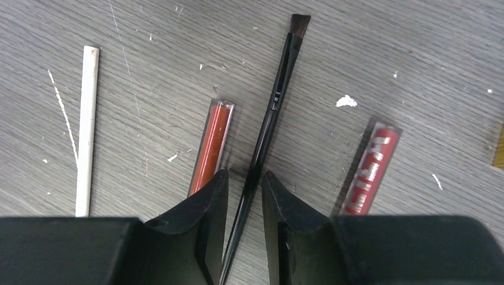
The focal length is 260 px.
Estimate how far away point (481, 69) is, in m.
0.125
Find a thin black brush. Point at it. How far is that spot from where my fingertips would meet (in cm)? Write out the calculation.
Where the fingertips would meet: at (243, 177), depth ≈ 14.9 cm
Thin black brush: at (299, 20), depth ≈ 13.4 cm
Ahead = object depth - fingertip depth = 13.4 - 14.9 = -1.5 cm
Right of the fingertips ≈ 3.0 cm
Down from the fingertips ≈ -8.4 cm
Total distance = √(ahead² + right² + down²) = √((-1.5)² + 3.0² + (-8.4)²) = 9.0 cm
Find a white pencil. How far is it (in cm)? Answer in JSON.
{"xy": [91, 51], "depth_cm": 15.1}
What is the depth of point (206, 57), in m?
0.146
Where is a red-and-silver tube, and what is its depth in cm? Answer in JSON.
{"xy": [386, 135], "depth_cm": 13.1}
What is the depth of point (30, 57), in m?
0.164
